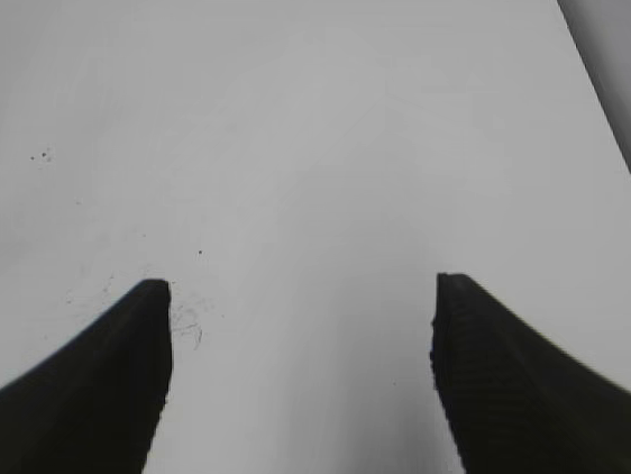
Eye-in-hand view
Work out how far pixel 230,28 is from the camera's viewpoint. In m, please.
0.557 meters

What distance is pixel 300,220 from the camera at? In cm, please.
43.4 centimeters

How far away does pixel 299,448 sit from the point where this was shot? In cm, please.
34.8 centimeters

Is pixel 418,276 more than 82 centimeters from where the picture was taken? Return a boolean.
False

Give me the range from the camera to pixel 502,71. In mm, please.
521 millimeters

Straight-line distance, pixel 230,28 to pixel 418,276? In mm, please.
329 millimeters

